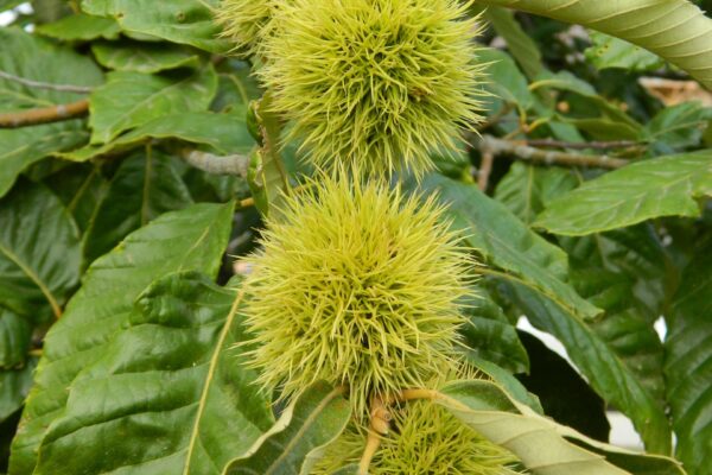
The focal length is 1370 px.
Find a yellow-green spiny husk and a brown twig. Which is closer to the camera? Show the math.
Yellow-green spiny husk: pixel (355, 290), depth ~ 36.9 cm
Brown twig: pixel (547, 154), depth ~ 57.4 cm
Depths: 36.9 < 57.4
Closer: yellow-green spiny husk
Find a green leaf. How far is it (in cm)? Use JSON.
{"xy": [180, 130], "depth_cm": 47.2}
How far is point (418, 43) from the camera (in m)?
0.39
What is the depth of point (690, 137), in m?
0.60
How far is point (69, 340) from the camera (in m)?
0.45
